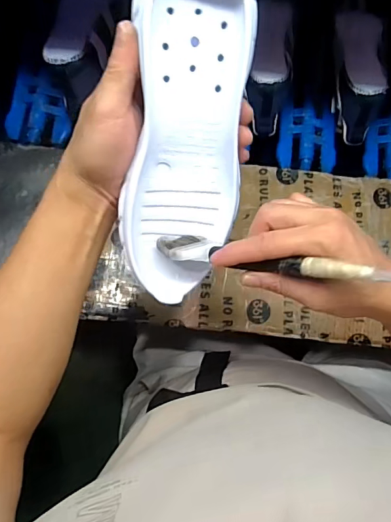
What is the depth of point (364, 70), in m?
0.589
